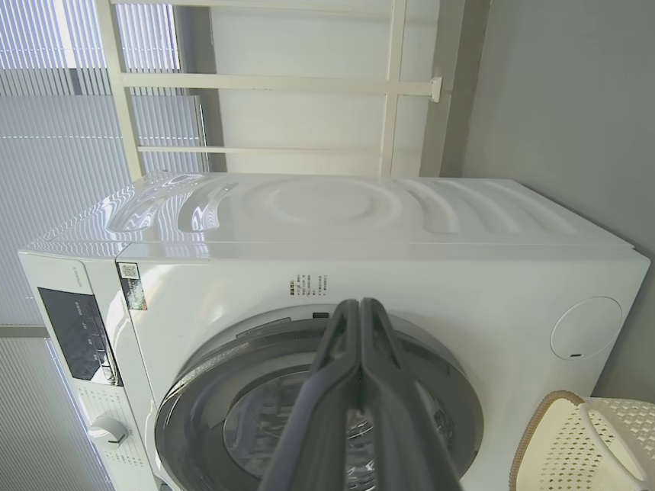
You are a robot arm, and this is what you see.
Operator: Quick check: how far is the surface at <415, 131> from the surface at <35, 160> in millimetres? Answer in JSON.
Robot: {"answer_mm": 1190}
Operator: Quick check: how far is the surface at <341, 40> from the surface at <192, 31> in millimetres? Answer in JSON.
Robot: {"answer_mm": 394}
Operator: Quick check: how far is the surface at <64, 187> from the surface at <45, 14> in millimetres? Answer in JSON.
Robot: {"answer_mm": 499}
